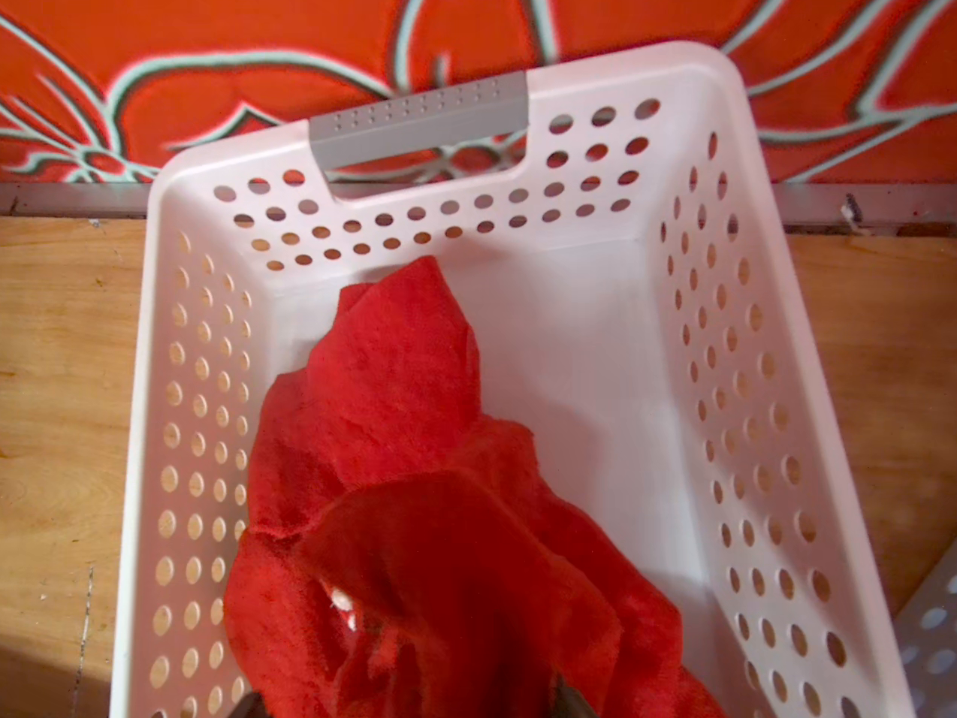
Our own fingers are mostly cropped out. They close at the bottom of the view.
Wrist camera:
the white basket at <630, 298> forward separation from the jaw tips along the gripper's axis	172 millimetres.
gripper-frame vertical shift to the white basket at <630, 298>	34 millimetres up.
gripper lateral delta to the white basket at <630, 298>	99 millimetres right.
